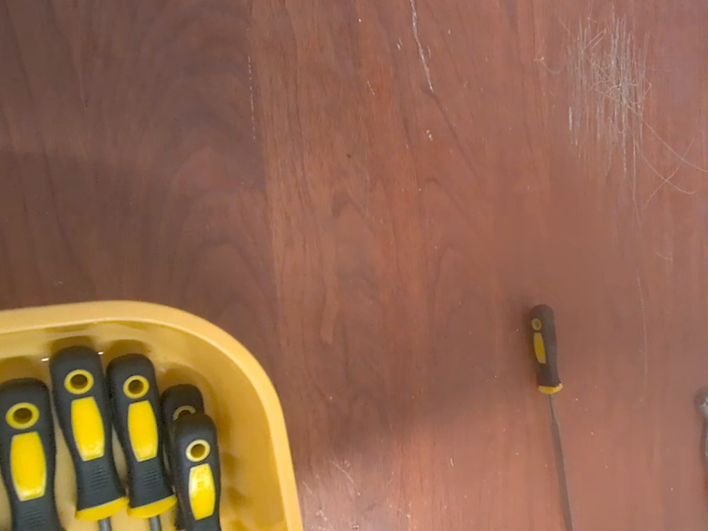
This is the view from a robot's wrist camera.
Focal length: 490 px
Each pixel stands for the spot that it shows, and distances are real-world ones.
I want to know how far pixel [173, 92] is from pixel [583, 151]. 29.2 cm
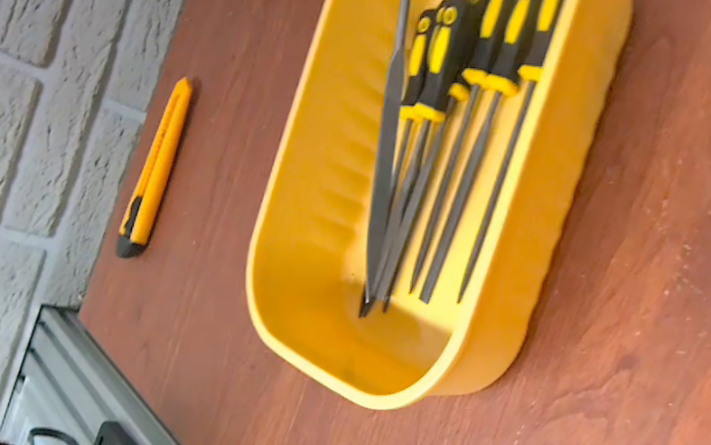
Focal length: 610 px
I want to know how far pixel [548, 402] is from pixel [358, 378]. 9.2 cm
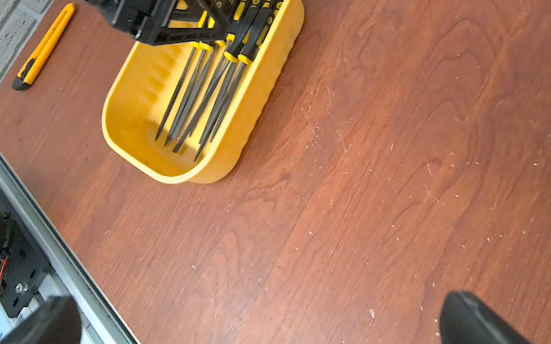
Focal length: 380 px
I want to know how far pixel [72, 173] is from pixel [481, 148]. 47.1 cm
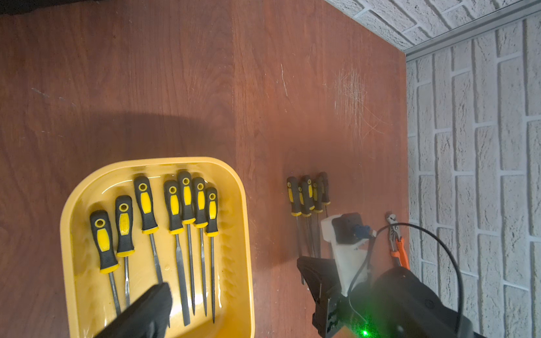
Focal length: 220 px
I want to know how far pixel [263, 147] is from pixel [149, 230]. 19.4 cm
